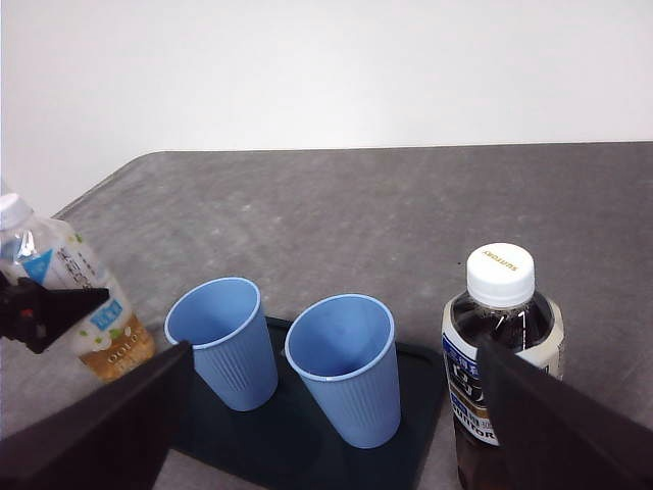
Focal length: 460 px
**Relative to the gripper, how far over to the left or right is the bottle at [502, 308] (cm)? A rough figure will do. Answer in JSON. Use signs: + is right.**
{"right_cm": 8}

**I need the approach-axis distance from the fingertips to the tray at [282, 444]. Answer in cm. A rough figure will do. Answer in JSON.**
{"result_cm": 20}

**From the wrist cam's point of view, where is the tray at [282, 444] relative to the gripper's aim, horizontally and vertically (cm)? A rough figure will do. Answer in JSON. Positive means right and down.**
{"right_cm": -5, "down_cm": 23}

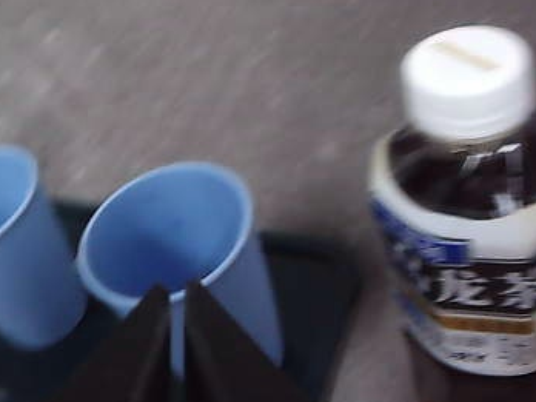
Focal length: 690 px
**Relative to the gripper, how far over to the left or right is the bottle at [481, 184] (cm)? A rough figure will do. Answer in JSON. Use signs: + is right.**
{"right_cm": 8}

**I need the approach-axis distance from the fingertips to the bottle at [481, 184]. Answer in cm. A rough figure will do. Answer in JSON.**
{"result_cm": 7}

